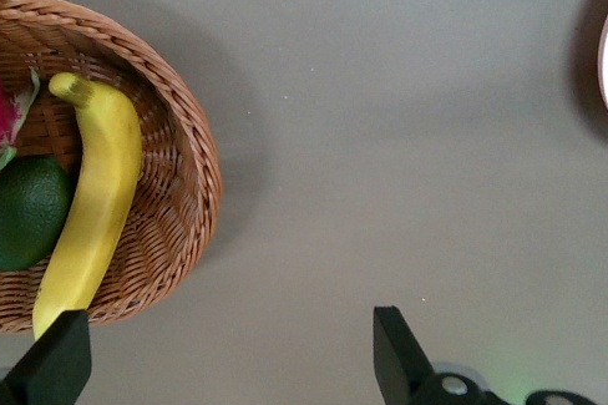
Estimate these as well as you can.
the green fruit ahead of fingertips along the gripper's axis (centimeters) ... 16.3
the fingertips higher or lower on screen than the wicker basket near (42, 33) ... lower
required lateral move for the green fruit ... left
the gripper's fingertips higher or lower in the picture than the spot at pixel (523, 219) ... lower
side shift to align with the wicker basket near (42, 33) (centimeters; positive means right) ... -13.1
